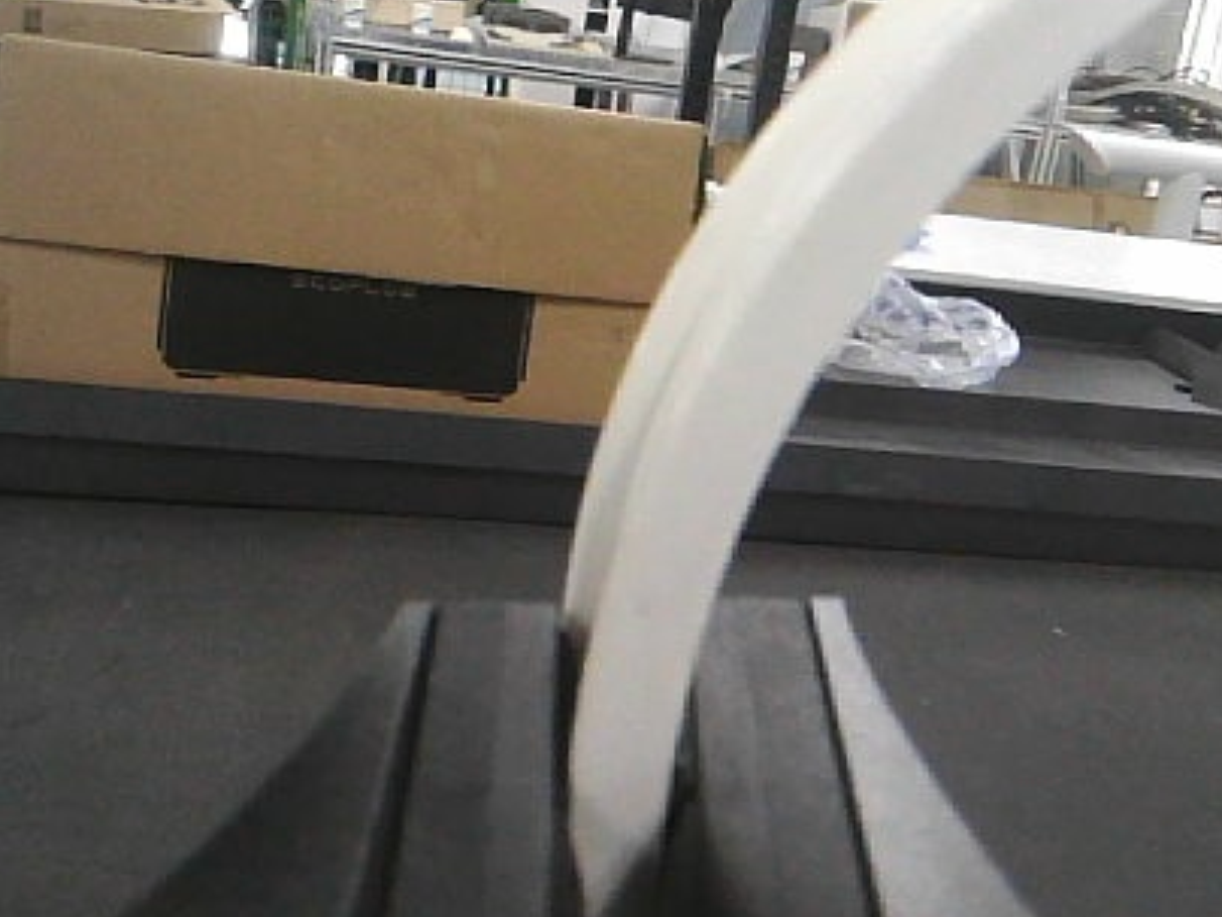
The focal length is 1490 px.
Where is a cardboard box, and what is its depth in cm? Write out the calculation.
Location: (207, 228)
Edges: (323, 397), (351, 83)
Apparent size = sqrt((351 - 323)^2 + (397 - 83)^2) = 315 px
True size ≈ 20.4 cm
Depth = focal length * true size / apparent size = 1490 * 20.4 / 315 = 96.5 cm
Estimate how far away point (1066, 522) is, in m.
1.078
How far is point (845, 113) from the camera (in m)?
0.088
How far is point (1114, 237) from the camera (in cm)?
271.1
